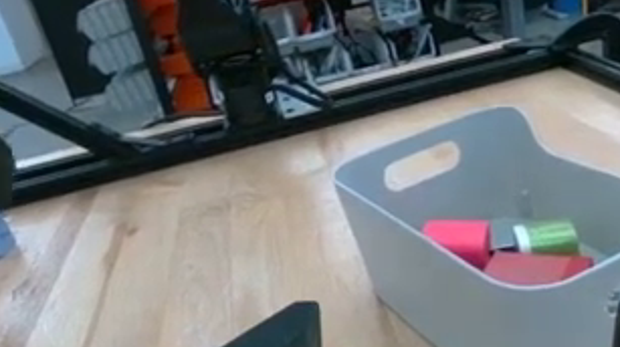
(1) Length of the straight line joining pixel (606,220) and pixel (164,126)?
A. 36.5 centimetres B. 12.9 centimetres C. 61.4 centimetres D. 21.7 centimetres
Solution: C
(2) Identify the one closer to the camera: pixel (606,220) or pixel (542,216).
A. pixel (606,220) B. pixel (542,216)
Solution: A
(3) So how far away from us is pixel (164,126) in this picture?
A. 86.0 centimetres B. 160.2 centimetres
Solution: A
